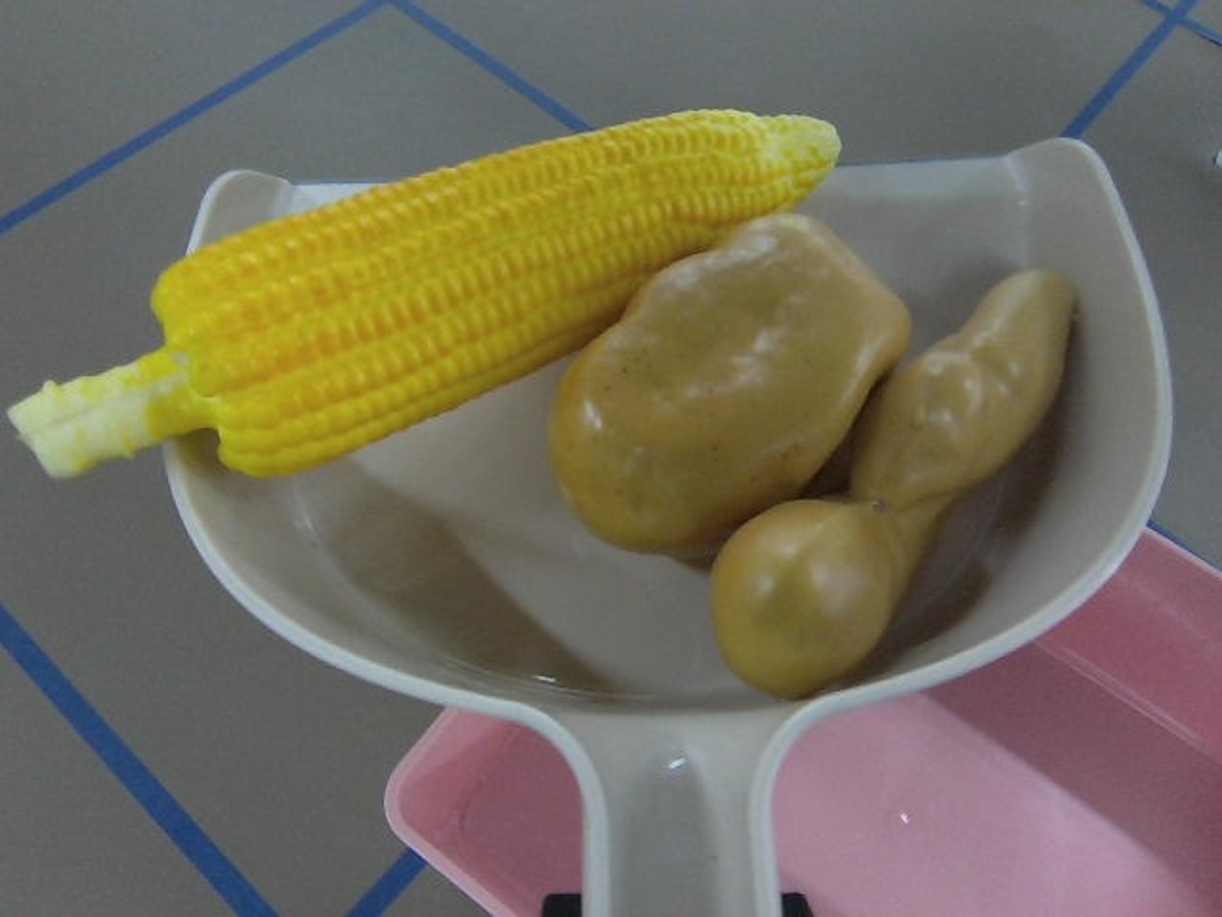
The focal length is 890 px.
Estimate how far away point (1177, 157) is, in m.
0.569
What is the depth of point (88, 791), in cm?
35.6
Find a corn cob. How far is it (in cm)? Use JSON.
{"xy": [340, 323], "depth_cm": 17.6}
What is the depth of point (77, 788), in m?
0.357
